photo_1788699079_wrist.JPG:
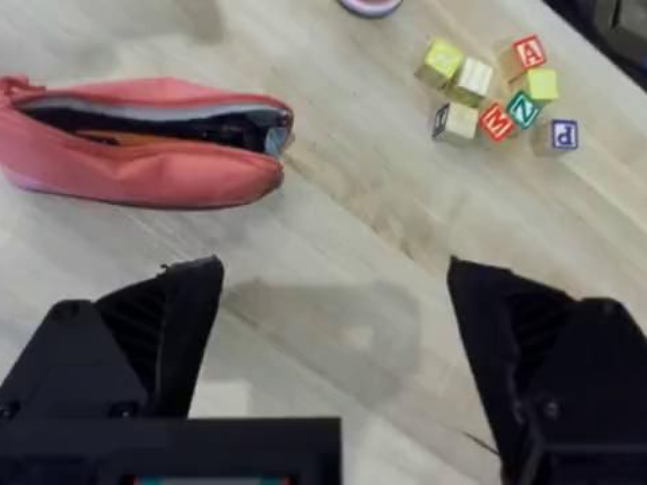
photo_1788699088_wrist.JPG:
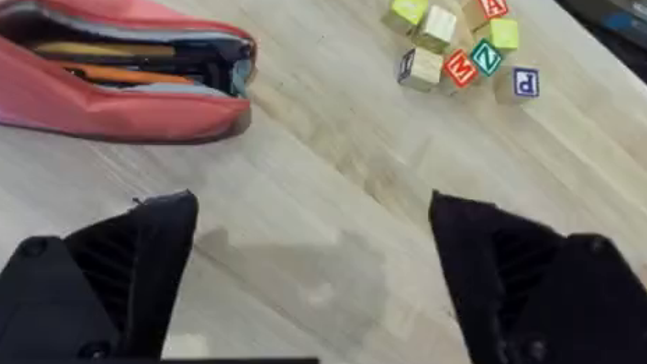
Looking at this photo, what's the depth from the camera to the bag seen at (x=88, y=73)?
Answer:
It's roughly 372 mm from the lens.
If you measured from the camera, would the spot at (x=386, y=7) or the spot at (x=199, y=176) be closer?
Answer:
The closer one is the spot at (x=199, y=176).
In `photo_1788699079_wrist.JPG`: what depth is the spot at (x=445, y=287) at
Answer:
Depth: 474 mm.
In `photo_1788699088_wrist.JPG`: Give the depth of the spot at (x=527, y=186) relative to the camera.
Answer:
Approximately 538 mm.
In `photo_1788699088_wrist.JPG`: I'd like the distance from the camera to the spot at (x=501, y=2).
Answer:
It's roughly 518 mm from the lens.
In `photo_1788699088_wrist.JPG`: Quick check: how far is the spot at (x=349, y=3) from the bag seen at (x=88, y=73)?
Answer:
About 258 mm, straight-line.
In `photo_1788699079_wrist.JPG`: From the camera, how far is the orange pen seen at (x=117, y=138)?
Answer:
353 mm or so.
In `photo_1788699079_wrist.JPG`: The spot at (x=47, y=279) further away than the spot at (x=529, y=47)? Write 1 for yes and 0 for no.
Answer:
0
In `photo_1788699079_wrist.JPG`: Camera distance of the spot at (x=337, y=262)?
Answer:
Roughly 454 mm from the viewpoint.
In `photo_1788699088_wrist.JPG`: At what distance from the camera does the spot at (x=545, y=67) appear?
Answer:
Roughly 561 mm.
